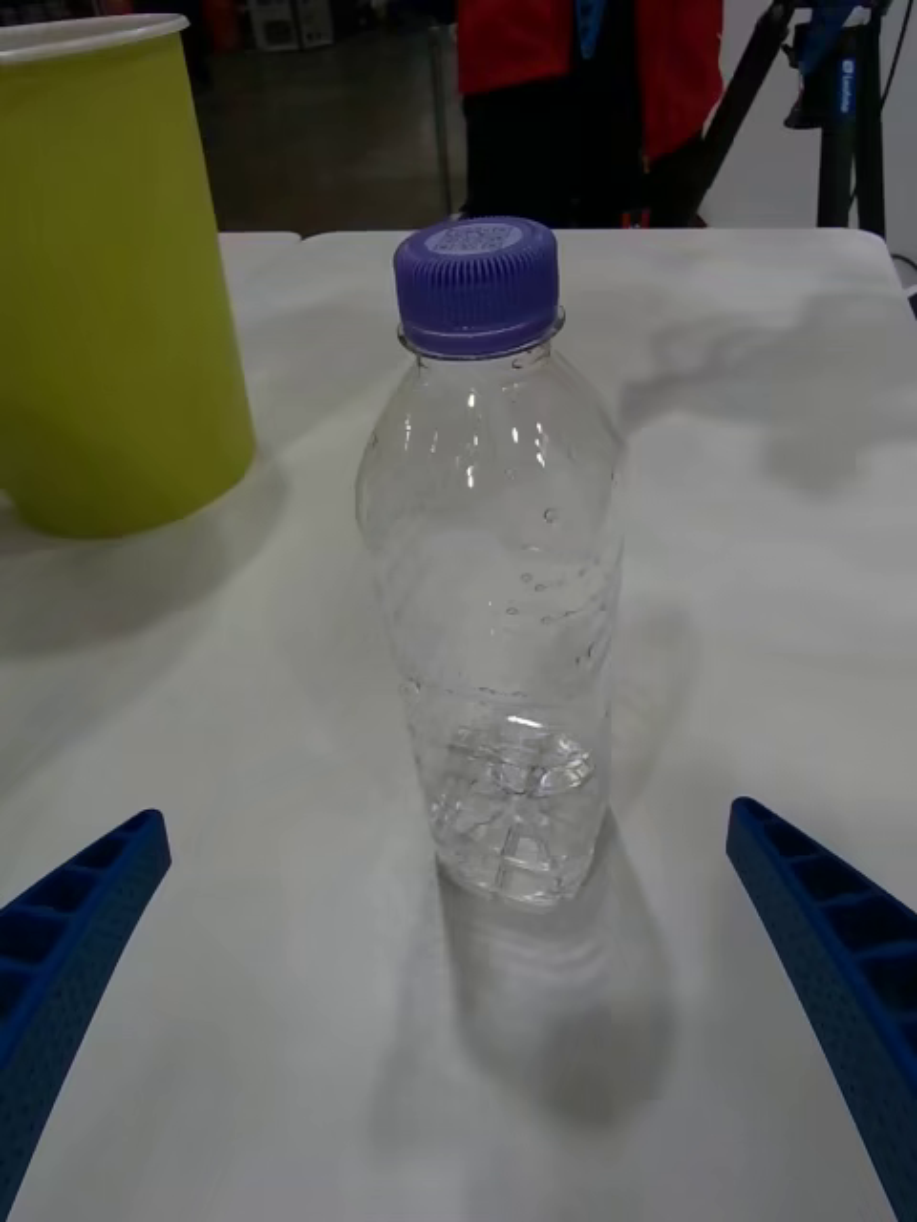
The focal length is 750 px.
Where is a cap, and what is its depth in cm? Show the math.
Pixel: (491, 287)
Edge pixels: (398, 294), (556, 281)
Apparent span = sqrt((556 - 398)^2 + (294 - 281)^2) = 159 px
True span: about 2.9 cm
Distance from the camera = focal length * true span / apparent span = 750 * 2.9 / 159 = 13.7 cm
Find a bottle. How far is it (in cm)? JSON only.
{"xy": [488, 510], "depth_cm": 15.1}
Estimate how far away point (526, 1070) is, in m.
0.218
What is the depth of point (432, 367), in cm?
14.3
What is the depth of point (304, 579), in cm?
39.6
